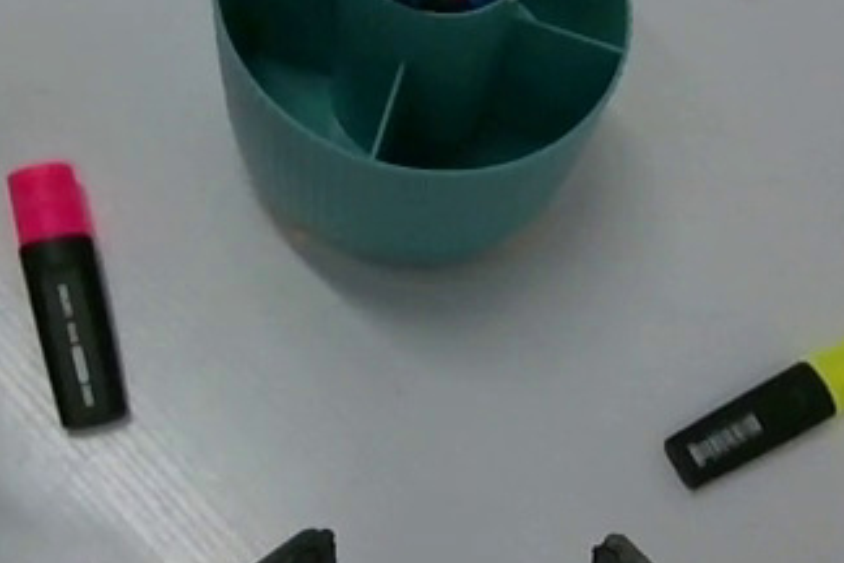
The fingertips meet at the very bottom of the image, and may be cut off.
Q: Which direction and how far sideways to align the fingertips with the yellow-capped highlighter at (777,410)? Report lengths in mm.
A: That's 120 millimetres right.
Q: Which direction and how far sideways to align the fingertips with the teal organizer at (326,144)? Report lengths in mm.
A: That's 52 millimetres left.
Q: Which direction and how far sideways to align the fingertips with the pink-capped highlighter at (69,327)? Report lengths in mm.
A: That's 157 millimetres left.
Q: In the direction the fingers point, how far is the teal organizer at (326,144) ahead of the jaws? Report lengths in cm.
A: About 20 centimetres along the axis.
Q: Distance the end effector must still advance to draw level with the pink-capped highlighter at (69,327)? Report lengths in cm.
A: 19 centimetres or so.
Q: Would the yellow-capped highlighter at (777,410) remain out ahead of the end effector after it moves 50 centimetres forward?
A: No
